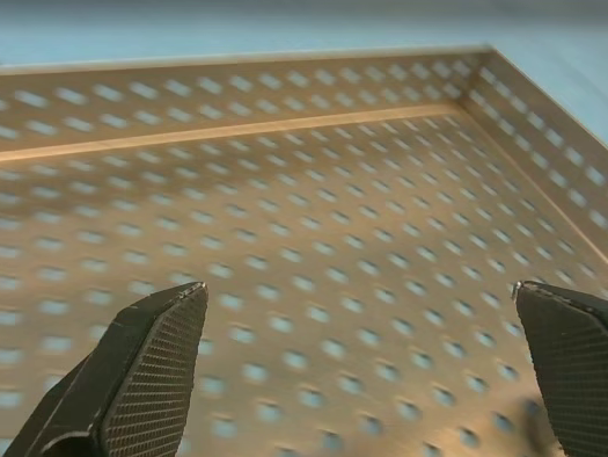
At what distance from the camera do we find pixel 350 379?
0.168 m

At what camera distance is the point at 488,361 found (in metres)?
0.182

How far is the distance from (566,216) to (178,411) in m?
0.234

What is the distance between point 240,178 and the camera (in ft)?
0.741

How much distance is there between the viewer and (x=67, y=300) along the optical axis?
172 millimetres

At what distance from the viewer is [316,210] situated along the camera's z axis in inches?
8.76

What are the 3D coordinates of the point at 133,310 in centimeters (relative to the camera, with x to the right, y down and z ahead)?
(-2.9, 1.4, 7.8)

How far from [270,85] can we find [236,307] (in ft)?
0.381

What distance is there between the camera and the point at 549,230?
237 millimetres

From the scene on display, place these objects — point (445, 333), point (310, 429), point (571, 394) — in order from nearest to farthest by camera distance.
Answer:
1. point (571, 394)
2. point (310, 429)
3. point (445, 333)

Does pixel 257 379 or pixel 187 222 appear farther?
pixel 187 222

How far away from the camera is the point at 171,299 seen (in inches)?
3.27

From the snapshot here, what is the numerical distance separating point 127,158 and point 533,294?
0.187 meters

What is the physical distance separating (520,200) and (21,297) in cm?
24.1

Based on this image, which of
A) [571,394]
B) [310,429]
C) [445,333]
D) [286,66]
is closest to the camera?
[571,394]

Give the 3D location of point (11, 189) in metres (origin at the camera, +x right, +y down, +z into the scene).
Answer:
(-0.127, -0.017, 0.198)

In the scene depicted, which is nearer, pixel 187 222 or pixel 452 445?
pixel 452 445

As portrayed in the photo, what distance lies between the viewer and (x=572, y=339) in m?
0.079

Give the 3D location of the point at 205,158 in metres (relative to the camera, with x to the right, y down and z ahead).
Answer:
(-0.049, -0.035, 0.229)

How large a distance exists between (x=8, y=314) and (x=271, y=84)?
0.507 ft

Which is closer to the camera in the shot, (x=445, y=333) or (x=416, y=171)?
(x=445, y=333)

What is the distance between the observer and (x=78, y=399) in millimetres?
60

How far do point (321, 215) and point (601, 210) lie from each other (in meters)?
0.140
